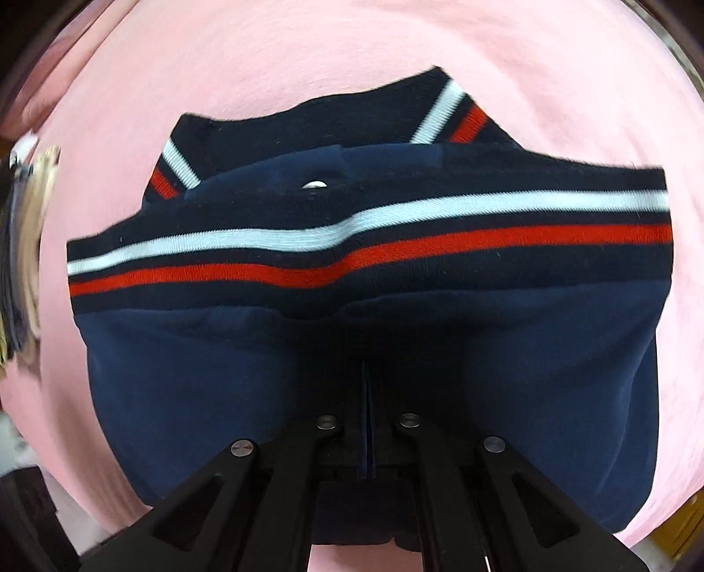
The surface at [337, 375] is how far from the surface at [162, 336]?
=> approx 9.8 centimetres
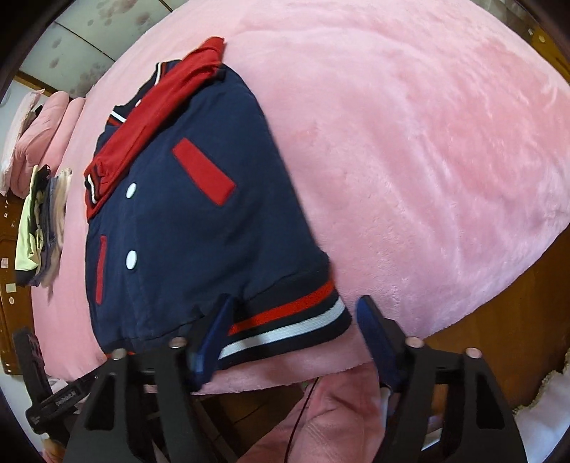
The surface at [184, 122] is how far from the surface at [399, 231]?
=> approx 21.7 centimetres
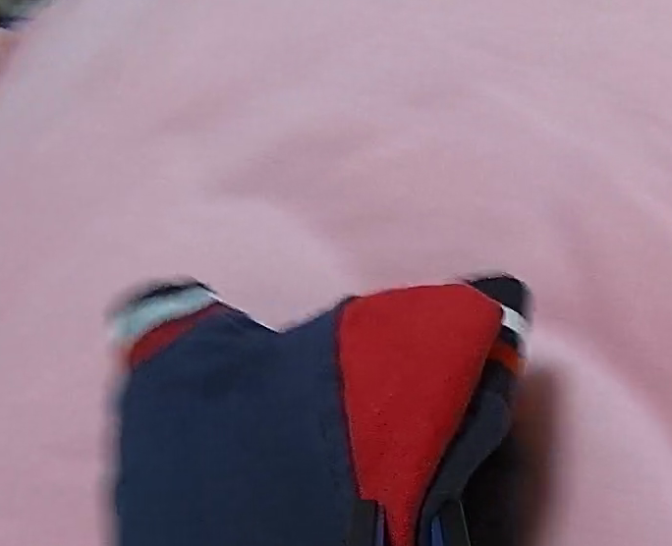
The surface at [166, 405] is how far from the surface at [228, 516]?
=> approx 4.3 centimetres
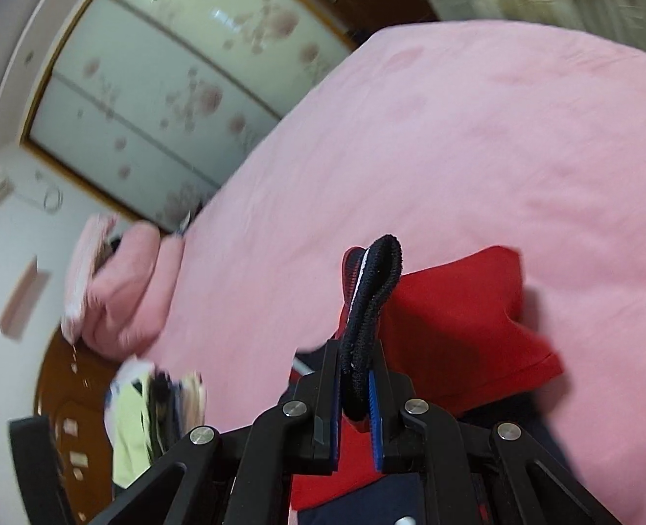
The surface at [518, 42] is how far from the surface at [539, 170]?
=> approx 45.1 centimetres
